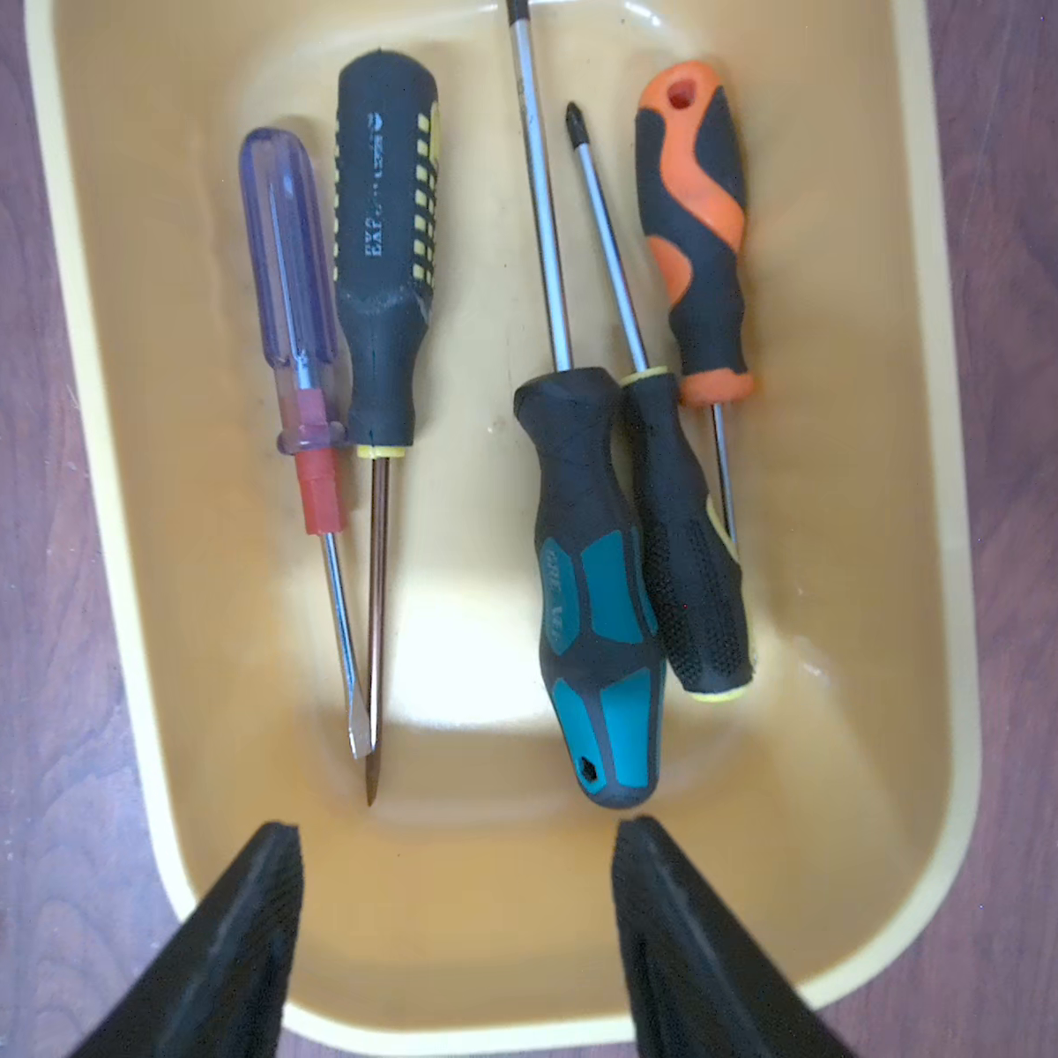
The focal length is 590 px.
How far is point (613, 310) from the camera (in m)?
0.167
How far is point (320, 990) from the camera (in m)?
0.125
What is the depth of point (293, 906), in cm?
8.5
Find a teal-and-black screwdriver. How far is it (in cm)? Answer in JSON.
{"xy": [599, 648], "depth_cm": 14.4}
